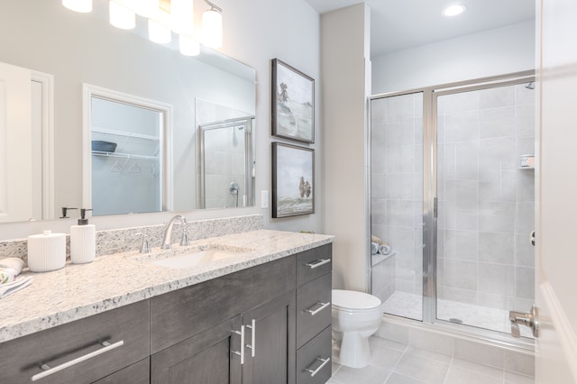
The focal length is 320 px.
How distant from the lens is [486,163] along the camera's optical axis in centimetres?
279

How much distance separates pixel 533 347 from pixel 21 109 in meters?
2.95

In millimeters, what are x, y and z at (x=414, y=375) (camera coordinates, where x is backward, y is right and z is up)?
(-2033, 788, -1150)

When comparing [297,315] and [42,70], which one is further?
[297,315]

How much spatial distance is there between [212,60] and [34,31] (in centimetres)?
83

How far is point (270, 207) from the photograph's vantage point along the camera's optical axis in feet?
7.34

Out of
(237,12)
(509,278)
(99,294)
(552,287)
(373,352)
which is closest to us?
(552,287)

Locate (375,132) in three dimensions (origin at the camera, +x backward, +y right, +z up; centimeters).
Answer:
(-274, 74, 51)

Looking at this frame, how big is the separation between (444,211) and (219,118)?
6.78ft

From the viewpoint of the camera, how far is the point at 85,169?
4.09ft

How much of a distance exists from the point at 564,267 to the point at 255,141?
184 centimetres

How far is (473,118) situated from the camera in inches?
109

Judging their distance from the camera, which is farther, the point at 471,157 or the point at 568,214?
the point at 471,157

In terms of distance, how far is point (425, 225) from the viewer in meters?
2.61

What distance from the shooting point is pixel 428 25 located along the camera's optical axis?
2.91m

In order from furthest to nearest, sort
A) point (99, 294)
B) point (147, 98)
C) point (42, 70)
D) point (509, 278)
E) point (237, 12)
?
point (509, 278), point (237, 12), point (147, 98), point (42, 70), point (99, 294)

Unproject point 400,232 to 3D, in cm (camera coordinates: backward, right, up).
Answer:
(-284, 98, -35)

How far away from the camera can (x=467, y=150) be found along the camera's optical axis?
2824 millimetres

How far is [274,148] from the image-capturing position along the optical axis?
7.30ft

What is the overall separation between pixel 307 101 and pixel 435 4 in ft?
4.18

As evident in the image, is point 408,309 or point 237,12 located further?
point 408,309

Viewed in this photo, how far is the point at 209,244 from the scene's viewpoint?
5.20ft

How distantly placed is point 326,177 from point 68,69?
6.55 ft
